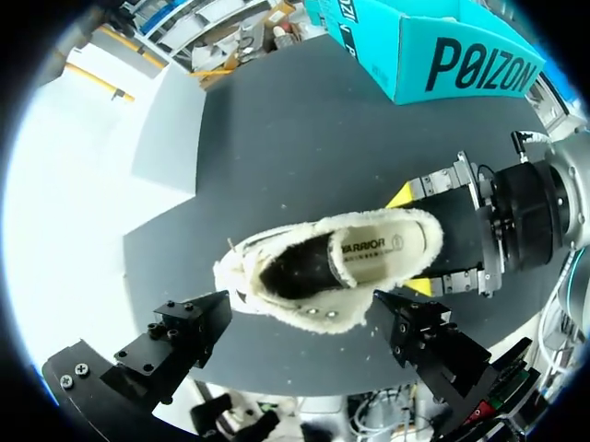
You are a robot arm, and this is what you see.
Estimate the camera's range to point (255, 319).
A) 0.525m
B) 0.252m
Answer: B
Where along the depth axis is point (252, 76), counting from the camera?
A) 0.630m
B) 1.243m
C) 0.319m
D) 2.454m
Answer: C
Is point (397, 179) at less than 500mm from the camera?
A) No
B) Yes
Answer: B
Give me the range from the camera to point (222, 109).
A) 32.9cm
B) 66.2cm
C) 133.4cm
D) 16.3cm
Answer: A
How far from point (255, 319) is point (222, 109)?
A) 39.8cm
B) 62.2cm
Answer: A
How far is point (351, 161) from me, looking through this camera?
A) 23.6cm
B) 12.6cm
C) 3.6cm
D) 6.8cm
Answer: A
